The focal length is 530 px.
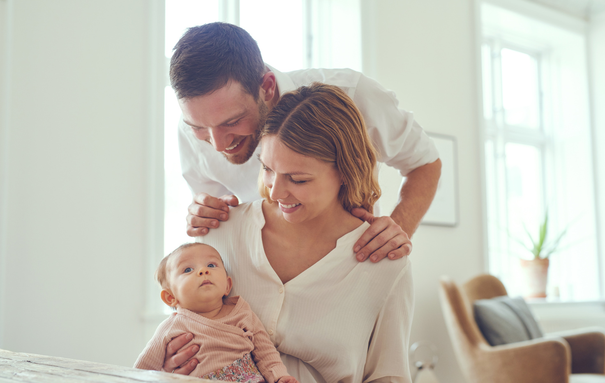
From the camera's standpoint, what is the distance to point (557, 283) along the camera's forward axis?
18.3 feet

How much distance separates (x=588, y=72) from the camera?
18.5ft

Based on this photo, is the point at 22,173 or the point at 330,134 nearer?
the point at 330,134

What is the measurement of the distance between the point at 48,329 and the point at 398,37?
317cm

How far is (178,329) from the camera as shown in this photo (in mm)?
1329

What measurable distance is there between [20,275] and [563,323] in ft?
14.5

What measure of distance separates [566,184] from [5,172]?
529cm

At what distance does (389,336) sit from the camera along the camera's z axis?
4.51 ft

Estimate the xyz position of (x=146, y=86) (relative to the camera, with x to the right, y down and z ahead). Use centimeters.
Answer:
(-86, -58, 293)

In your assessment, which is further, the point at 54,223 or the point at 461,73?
the point at 461,73

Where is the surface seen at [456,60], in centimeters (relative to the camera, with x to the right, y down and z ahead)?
(132, -113, 455)

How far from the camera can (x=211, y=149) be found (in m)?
1.91

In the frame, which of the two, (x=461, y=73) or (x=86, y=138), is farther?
(x=461, y=73)

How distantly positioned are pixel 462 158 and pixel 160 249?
2716 mm

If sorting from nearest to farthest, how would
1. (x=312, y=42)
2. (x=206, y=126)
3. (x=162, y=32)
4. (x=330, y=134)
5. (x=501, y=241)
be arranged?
(x=330, y=134), (x=206, y=126), (x=162, y=32), (x=312, y=42), (x=501, y=241)

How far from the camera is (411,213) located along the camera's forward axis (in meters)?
1.87

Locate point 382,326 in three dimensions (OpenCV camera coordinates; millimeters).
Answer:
(209, 355, 1391)

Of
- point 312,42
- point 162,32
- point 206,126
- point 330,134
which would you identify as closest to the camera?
point 330,134

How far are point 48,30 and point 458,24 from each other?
333 cm

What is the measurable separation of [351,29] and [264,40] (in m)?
0.68

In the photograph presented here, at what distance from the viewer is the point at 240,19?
369 cm

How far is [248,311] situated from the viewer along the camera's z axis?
4.50 feet

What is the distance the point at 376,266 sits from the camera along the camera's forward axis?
1413mm
